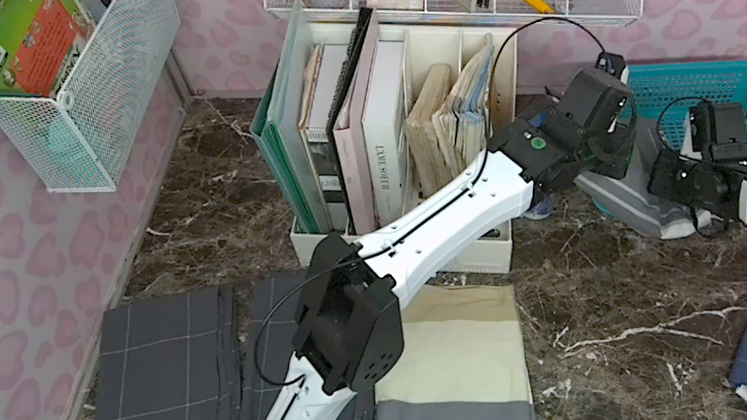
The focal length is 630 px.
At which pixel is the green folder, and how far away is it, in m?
(276, 132), 0.772 m
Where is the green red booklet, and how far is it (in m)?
(34, 24), 0.748 m
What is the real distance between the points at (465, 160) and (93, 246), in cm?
60.6
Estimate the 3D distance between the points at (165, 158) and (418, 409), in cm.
69.2
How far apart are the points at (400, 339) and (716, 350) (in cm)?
55.1
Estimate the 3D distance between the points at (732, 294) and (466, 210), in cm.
57.8
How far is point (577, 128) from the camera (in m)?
0.664
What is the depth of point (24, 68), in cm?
73.8
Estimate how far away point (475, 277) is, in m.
0.980
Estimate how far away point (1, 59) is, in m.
0.702
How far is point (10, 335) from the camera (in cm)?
80.1
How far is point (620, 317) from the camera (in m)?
0.938
